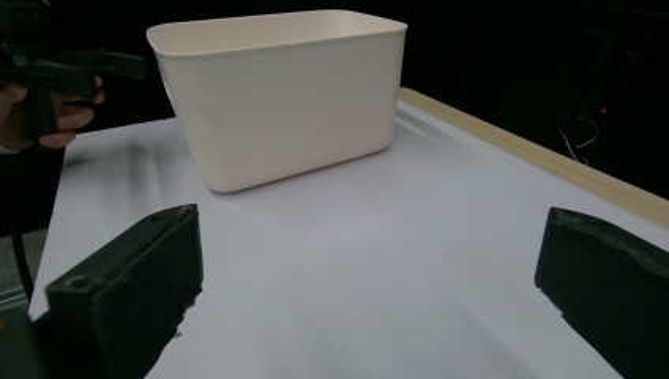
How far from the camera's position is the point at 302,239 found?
0.307 m

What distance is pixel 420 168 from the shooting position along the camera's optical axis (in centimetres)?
40.9

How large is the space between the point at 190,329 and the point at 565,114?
5.236 ft

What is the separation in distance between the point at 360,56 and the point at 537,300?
0.884 feet

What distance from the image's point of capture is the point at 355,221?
32.8cm

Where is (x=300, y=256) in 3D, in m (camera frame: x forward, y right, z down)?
(0.289, -0.027, 0.056)

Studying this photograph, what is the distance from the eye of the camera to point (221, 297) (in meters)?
0.255

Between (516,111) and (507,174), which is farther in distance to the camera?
(516,111)

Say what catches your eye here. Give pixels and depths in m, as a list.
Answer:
- bin (284, 95): 0.331 m

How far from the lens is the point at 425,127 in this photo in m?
0.503

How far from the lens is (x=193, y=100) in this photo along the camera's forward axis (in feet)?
0.972

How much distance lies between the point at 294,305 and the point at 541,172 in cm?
32.7

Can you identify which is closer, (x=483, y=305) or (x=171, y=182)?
(x=483, y=305)

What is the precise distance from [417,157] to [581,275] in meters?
0.373

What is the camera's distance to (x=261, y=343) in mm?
225

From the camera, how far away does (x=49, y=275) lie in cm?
27.6

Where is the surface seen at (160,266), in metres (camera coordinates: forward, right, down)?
(0.071, -0.036, 0.016)

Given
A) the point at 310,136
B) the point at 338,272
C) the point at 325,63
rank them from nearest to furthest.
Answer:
the point at 338,272, the point at 325,63, the point at 310,136
